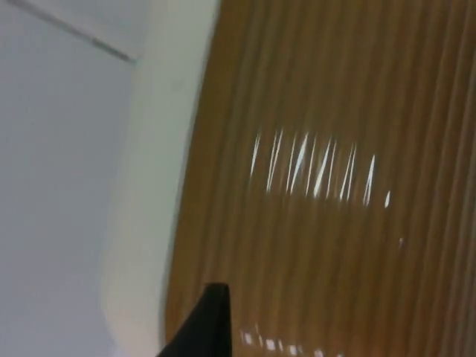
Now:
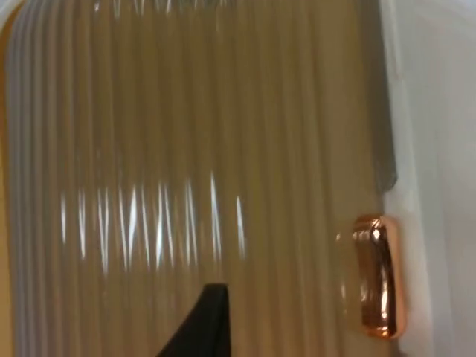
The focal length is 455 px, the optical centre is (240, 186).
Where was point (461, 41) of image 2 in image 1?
out of view
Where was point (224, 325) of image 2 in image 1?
on the gripper
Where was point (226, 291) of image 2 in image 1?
on the gripper
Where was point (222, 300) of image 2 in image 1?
on the gripper
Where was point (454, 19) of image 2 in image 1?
out of view
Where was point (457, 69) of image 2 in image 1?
out of view
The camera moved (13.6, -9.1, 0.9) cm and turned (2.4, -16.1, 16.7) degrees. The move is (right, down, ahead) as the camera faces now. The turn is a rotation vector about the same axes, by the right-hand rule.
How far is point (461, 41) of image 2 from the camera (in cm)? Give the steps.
In image 1: out of view, so can't triangulate
Depth: about 24.5 cm
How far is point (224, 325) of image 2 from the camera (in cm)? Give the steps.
In image 1: it moves with the camera, so can't triangulate
Depth: about 9.8 cm
